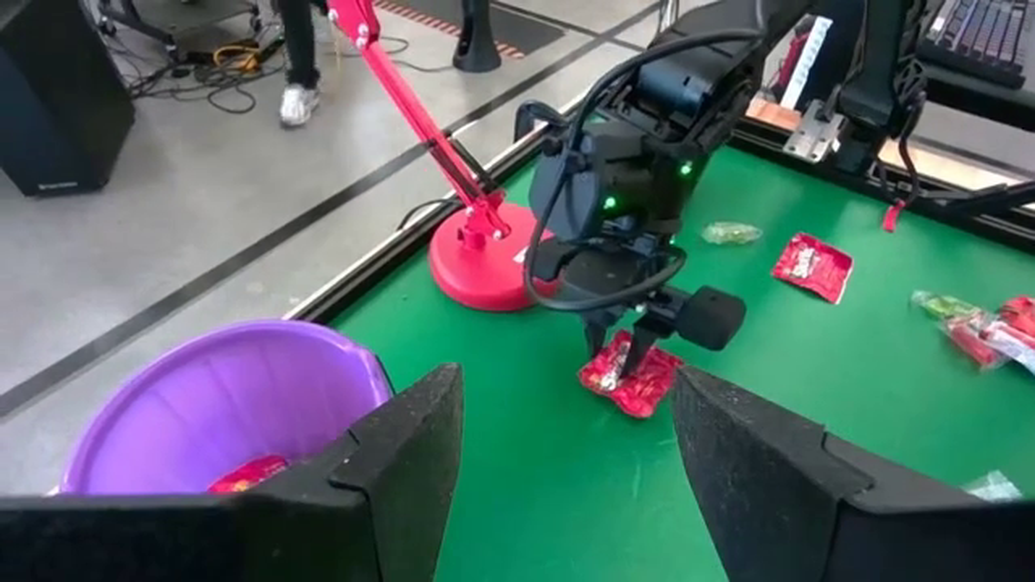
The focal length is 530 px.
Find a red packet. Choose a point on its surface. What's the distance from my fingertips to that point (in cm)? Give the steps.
Where the fingertips would meet: pixel (570, 387), depth ≈ 11.0 cm
Red packet: pixel (814, 265), depth ≈ 58.5 cm
Forward = object depth - fingertip depth = 58.5 - 11.0 = 47.5 cm
Right of the fingertips ≈ 31.8 cm
Down from the fingertips ≈ -5.3 cm
Straight-line distance = √(forward² + right² + down²) = √(47.5² + 31.8² + (-5.3)²) = 57.4 cm
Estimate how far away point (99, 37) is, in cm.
211.5
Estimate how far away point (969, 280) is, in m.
0.589
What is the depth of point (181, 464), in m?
0.341
